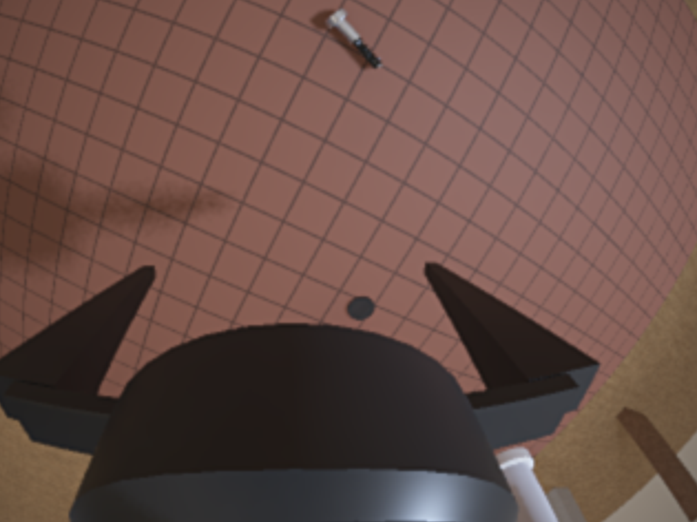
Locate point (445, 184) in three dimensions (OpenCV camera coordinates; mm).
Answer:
(70, -53, 258)

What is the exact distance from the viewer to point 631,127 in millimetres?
261

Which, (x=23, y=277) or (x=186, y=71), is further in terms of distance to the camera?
(x=23, y=277)

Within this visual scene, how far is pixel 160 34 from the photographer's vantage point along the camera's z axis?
0.18 metres

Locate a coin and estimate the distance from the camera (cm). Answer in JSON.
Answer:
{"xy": [361, 308], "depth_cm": 28.8}

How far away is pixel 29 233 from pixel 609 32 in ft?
1.67

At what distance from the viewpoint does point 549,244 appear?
0.29 m

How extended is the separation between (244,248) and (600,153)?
30.5cm

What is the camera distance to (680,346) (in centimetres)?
153.0

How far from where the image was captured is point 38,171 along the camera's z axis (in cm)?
20.3

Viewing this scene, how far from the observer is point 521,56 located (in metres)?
0.23

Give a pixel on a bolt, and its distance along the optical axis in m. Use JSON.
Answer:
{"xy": [350, 36], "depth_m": 0.197}

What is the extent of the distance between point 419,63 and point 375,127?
0.176 ft

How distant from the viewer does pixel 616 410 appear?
161.8cm

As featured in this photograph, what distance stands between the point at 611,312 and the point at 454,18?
0.34 m

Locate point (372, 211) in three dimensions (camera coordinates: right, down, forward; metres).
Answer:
(0.017, -0.034, 0.258)

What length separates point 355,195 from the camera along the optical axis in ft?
0.82
